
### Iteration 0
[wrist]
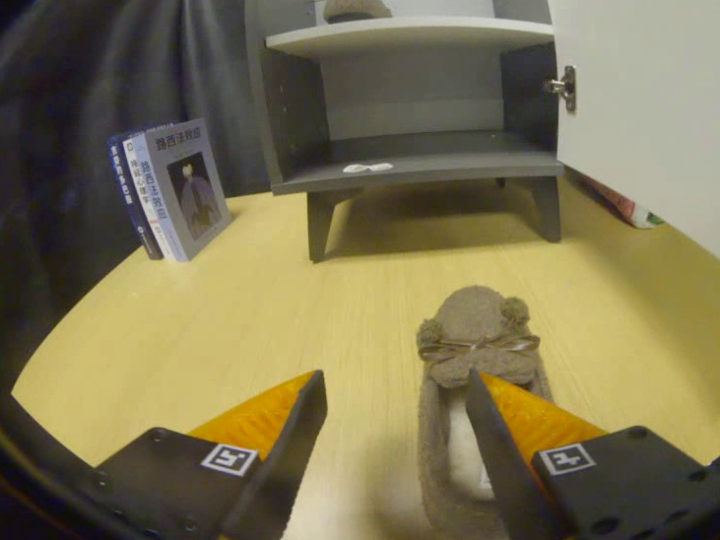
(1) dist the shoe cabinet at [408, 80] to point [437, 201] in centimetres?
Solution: 26.9 centimeters
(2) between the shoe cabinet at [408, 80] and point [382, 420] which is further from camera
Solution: The shoe cabinet at [408, 80]
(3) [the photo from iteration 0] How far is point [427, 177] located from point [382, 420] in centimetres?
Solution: 26.9 centimeters

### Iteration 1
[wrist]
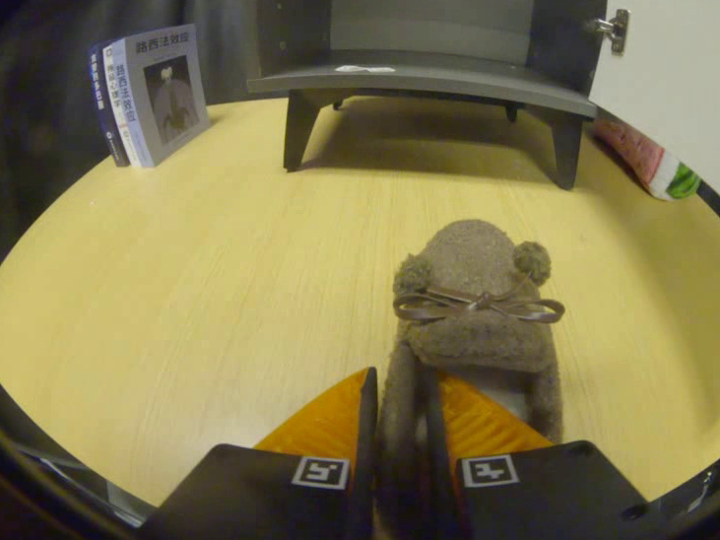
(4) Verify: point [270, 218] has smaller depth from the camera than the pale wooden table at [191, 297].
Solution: Nope

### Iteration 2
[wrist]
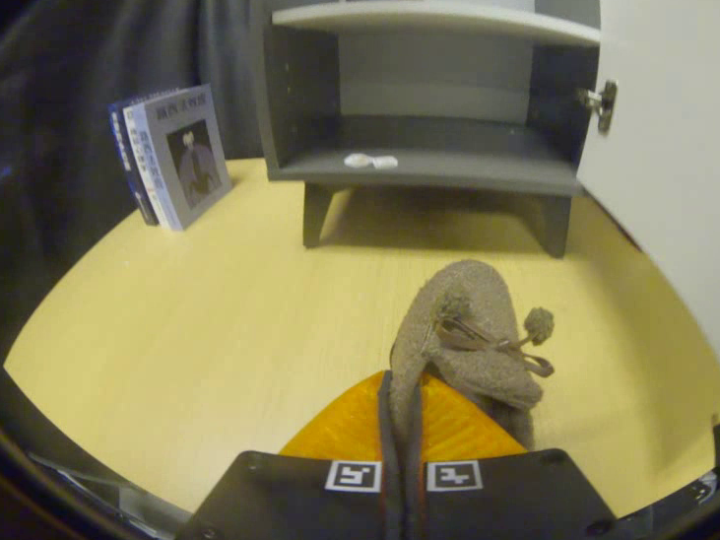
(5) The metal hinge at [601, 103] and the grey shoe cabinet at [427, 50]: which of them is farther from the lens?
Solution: The grey shoe cabinet
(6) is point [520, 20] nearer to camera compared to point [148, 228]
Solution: Yep
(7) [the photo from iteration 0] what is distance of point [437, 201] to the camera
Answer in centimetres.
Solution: 55.5 centimeters
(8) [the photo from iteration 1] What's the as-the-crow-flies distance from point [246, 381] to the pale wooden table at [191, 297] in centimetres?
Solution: 9.1 centimeters
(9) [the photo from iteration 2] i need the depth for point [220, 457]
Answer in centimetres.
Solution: 19.6 centimeters
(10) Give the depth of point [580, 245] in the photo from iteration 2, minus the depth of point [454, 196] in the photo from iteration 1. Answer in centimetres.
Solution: 7.6 centimeters
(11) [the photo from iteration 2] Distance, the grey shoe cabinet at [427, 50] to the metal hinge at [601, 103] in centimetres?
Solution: 33.9 centimeters
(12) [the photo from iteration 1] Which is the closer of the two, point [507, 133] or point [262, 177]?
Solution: Point [262, 177]
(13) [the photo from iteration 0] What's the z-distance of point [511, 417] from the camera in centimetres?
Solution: 9.6 centimeters
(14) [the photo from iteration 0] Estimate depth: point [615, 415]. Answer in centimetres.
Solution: 15.5 centimeters
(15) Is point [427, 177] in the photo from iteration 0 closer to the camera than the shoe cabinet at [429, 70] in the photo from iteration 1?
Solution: Nope
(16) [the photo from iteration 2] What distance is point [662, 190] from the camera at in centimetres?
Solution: 14.8 centimeters
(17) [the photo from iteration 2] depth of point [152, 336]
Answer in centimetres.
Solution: 30.1 centimeters
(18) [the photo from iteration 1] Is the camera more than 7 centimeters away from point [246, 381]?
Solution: Yep
